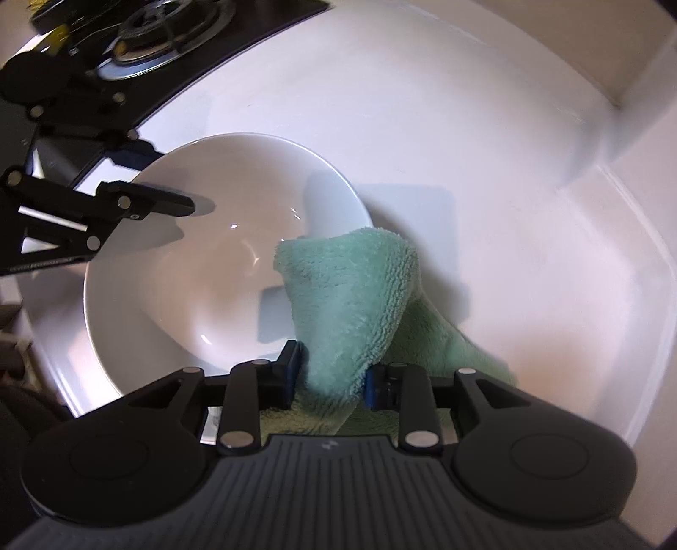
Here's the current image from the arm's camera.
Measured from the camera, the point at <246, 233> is 175 millimeters away.
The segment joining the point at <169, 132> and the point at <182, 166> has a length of 144 millimeters.
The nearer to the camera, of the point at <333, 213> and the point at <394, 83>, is the point at <333, 213>.
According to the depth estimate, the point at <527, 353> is 189 millimeters from the camera.
